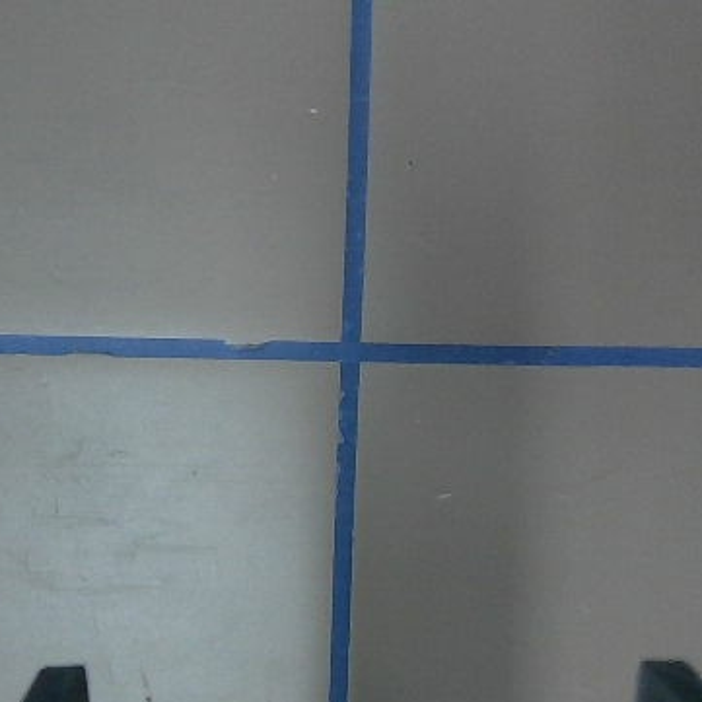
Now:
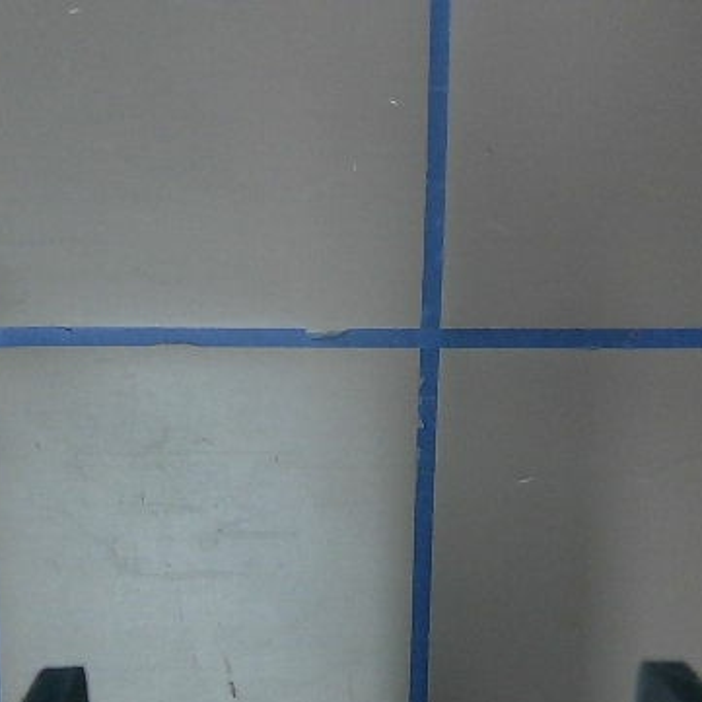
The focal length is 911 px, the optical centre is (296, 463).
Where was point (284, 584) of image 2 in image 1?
[202, 599]
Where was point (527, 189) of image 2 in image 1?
[449, 203]
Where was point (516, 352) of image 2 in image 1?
[436, 368]
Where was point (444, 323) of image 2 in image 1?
[364, 337]
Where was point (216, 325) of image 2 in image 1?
[132, 335]
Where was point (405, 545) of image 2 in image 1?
[325, 560]
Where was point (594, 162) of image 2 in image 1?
[515, 177]
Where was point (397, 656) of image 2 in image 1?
[316, 671]
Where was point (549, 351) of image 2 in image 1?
[469, 366]
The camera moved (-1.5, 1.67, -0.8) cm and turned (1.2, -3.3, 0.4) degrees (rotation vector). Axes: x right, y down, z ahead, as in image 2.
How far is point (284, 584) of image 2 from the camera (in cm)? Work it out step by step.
In image 1: (202, 599)
Lens distortion: small
With the camera's turn undone = (202, 599) rotated by (-1.2, 3.3, -0.4) degrees = (256, 618)
Parallax in y = 618 − 584 = 34 px
Pixels from centre = 618 − 463 = 155 px
Depth = (focal length × move down − pixels from centre × move ahead) / parallax = (911 × 1.67 − 155 × (-0.8)) / 34 = (1521.37 − (-124)) / 34 = 1645.37 / 34 = 48.4 cm
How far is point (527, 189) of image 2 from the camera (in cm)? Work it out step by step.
In image 1: (449, 203)
Lens distortion: small
With the camera's turn undone = (449, 203) rotated by (-1.2, 3.3, -0.4) degrees = (501, 219)
Parallax in y = 219 − 189 = 30 px
Pixels from centre = 219 − 463 = -244 px
Depth = (focal length × move down − pixels from centre × move ahead) / parallax = (911 × 1.67 − (-244) × (-0.8)) / 30 = (1521.37 − 195.2) / 30 = 1326.17 / 30 = 44.2 cm
